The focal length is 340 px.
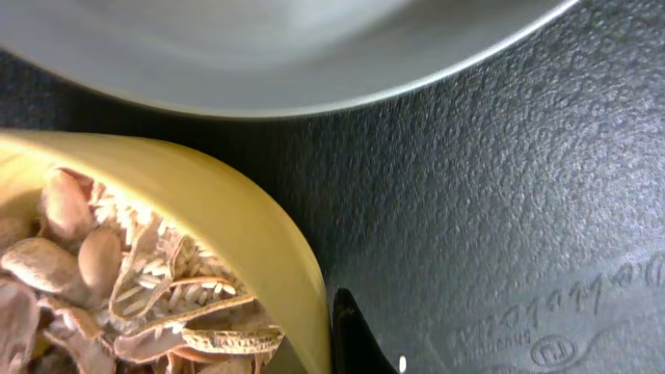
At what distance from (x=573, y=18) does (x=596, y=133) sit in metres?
0.031

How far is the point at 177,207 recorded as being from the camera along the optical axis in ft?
0.213

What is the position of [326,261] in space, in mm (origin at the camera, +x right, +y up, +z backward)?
(-2, -24, -108)

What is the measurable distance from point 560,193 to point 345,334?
74 mm

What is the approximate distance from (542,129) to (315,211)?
6.7 centimetres

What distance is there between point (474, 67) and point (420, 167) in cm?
2.9

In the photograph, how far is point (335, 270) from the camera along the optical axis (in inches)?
4.28

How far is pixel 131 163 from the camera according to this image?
0.226ft

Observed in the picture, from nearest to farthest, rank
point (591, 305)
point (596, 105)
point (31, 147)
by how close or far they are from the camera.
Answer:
point (31, 147) → point (596, 105) → point (591, 305)

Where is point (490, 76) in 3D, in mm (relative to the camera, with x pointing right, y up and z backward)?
(40, 28, -86)

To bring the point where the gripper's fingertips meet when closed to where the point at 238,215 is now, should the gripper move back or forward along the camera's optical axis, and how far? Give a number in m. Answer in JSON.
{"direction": "back", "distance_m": 0.017}

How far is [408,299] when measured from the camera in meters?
0.111

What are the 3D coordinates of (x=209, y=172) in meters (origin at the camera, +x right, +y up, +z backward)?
(-0.031, 0.004, -0.084)

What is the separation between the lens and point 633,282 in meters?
0.105

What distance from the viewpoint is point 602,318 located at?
111 mm

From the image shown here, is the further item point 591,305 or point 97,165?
point 591,305

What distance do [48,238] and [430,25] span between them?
11.5 centimetres

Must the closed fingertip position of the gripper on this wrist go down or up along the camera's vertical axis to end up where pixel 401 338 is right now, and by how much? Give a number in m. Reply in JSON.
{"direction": "down", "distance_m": 0.019}

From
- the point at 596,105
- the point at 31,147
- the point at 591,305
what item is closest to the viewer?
the point at 31,147

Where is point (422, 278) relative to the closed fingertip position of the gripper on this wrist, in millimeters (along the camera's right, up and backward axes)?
(30, 4, -13)

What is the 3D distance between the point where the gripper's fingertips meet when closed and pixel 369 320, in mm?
27

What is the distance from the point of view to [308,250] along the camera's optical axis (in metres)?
0.099

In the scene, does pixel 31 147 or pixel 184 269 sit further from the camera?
pixel 184 269

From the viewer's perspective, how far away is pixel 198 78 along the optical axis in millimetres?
77

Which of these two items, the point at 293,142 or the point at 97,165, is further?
the point at 293,142

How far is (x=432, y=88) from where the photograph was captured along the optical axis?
3.45 inches

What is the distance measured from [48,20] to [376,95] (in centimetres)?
7.4
